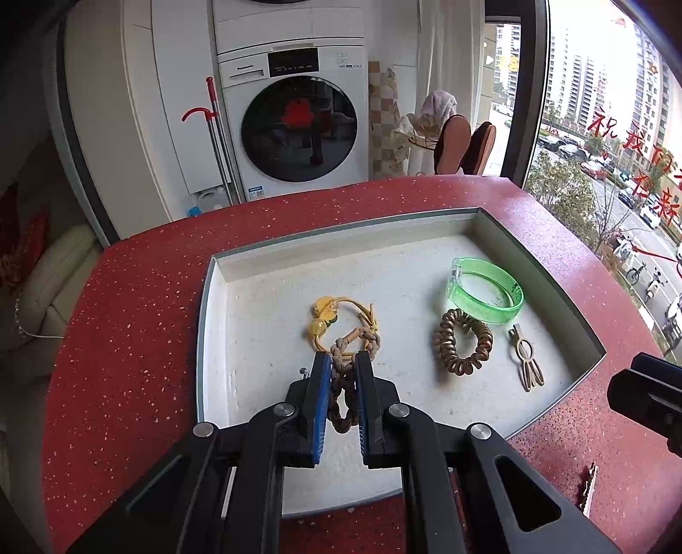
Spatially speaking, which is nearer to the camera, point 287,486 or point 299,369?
point 287,486

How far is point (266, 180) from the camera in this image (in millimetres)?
1073

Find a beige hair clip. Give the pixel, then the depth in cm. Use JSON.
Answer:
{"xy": [527, 362], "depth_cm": 16.3}

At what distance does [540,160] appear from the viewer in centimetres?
312.3

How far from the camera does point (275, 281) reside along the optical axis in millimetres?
237

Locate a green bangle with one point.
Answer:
(484,294)

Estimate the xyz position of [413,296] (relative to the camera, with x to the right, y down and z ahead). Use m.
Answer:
(0.059, 0.004, 0.219)

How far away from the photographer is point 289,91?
800 millimetres

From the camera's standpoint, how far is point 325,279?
0.777 ft

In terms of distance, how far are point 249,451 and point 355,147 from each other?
4.026ft

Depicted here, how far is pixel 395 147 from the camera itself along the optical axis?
3.003ft

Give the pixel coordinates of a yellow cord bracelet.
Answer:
[331, 315]

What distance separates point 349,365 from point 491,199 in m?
0.36

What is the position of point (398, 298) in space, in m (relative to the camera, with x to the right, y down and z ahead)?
(0.045, 0.007, 0.217)

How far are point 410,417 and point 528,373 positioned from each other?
148 mm

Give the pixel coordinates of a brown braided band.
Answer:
(343, 392)

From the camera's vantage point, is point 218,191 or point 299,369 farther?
point 218,191

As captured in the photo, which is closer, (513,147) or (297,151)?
(513,147)

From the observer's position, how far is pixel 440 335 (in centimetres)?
18.2

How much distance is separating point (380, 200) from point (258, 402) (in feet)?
0.94

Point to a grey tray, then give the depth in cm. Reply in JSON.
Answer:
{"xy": [213, 341], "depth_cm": 17.7}

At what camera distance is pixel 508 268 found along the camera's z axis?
0.24 m

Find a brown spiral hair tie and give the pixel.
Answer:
(463, 347)
